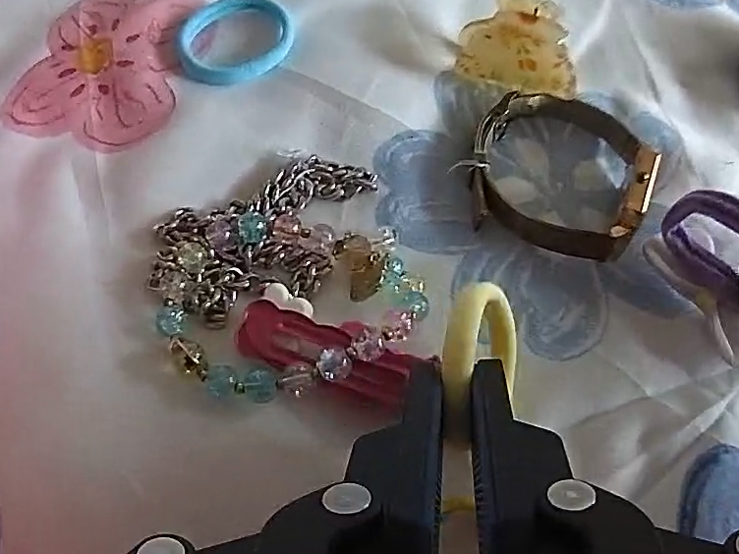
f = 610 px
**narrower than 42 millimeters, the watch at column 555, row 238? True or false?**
False.

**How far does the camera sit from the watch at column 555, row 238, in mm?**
174 millimeters.

